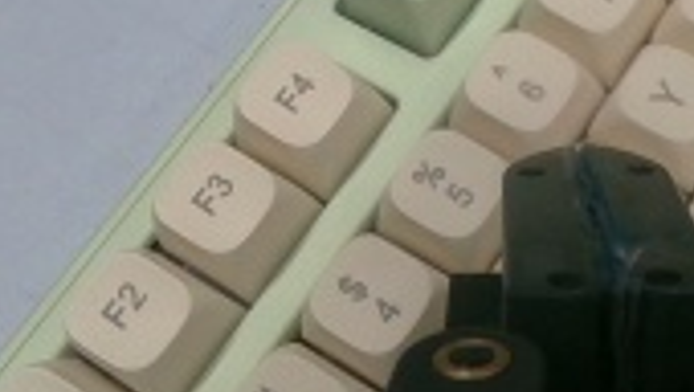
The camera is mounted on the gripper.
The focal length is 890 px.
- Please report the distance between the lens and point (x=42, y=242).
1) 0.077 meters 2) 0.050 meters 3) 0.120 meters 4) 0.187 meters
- 4
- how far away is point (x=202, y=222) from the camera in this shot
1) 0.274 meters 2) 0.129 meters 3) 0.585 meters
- 2
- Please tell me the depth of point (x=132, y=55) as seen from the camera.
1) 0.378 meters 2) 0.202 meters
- 2
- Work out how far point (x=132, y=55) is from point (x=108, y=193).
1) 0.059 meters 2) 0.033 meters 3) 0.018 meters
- 2
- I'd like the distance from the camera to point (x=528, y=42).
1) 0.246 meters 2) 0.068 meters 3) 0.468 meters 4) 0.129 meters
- 4
